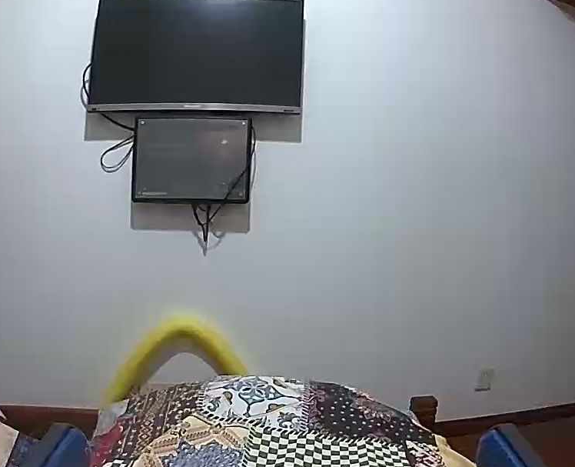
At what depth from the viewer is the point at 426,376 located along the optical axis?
1.807 m

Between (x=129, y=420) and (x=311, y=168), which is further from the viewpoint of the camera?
(x=311, y=168)

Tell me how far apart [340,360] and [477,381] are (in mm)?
652

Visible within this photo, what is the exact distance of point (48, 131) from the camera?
1505 mm

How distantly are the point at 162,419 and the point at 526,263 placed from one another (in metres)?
1.649

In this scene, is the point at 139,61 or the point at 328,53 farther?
the point at 328,53

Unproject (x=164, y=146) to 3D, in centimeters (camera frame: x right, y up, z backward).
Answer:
(-39.9, 29.1, -150.4)

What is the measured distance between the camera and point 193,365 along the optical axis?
1.629m

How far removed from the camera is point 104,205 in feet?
5.110

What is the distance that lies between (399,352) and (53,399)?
135.7 cm

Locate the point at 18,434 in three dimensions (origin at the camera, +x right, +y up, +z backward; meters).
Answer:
(-0.646, -0.457, -0.919)

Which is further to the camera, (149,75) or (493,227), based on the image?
(493,227)

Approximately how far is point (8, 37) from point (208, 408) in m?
1.559

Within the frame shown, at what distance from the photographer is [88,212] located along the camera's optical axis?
1550mm

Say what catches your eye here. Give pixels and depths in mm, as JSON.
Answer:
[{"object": "TV", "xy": [201, 52], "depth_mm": 1502}]

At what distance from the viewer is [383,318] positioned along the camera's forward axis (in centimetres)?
175.1

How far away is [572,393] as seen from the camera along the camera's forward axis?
6.464 feet

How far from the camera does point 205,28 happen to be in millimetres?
1498
